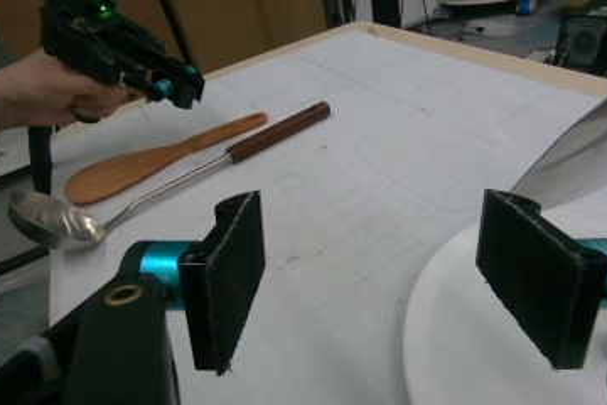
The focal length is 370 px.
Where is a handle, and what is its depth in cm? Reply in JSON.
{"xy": [306, 118], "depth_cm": 40.1}
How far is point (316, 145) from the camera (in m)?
0.38
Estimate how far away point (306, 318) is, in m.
0.23
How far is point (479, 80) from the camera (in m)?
0.43
